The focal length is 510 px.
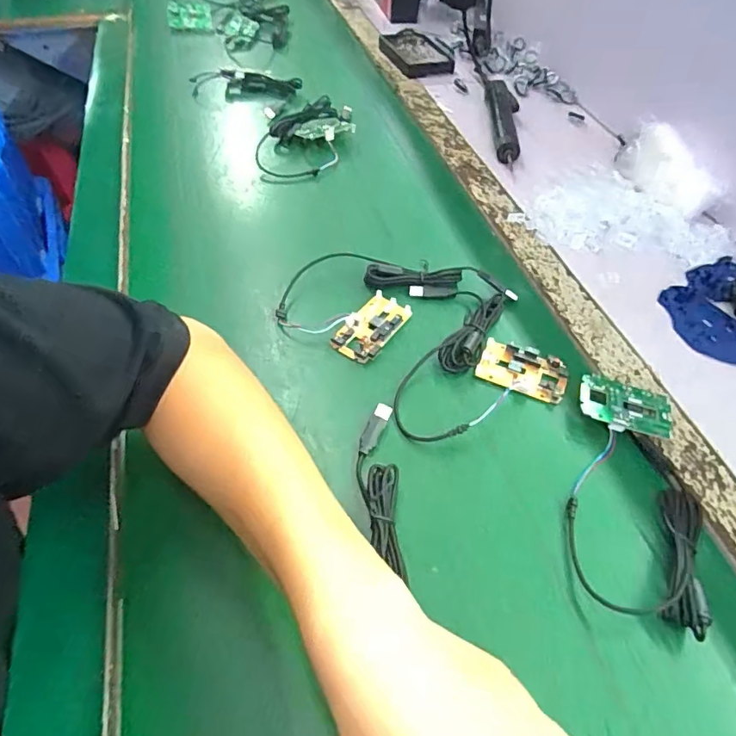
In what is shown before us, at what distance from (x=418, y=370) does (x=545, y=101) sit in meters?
0.640

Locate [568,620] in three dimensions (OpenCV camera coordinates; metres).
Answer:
(0.137, 0.165, 0.347)

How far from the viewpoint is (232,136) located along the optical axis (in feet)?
2.835

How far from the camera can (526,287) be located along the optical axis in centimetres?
53.4

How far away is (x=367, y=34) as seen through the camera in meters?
0.978

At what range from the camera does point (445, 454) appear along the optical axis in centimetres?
42.0

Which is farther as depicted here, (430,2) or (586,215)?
(430,2)

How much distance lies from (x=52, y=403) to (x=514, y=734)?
271 millimetres

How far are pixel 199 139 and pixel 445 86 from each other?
439 mm

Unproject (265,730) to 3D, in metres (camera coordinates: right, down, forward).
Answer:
(-0.057, 0.211, 0.334)

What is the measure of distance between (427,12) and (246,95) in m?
0.508

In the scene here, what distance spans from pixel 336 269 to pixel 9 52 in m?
1.121

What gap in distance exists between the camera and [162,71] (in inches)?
37.30

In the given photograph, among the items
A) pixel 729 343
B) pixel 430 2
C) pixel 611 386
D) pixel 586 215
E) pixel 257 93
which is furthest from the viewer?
pixel 430 2

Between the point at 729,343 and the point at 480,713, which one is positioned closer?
the point at 480,713

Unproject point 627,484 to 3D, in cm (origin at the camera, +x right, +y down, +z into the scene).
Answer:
(20.9, 8.9, 39.5)

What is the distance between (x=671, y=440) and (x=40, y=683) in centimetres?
46.7

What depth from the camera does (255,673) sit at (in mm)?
352

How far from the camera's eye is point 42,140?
4.626ft

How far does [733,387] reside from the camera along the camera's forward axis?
467mm

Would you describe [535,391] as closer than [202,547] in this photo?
No

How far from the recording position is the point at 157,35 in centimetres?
102.5

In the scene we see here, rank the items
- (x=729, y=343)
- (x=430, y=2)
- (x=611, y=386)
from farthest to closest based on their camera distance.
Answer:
(x=430, y=2)
(x=729, y=343)
(x=611, y=386)
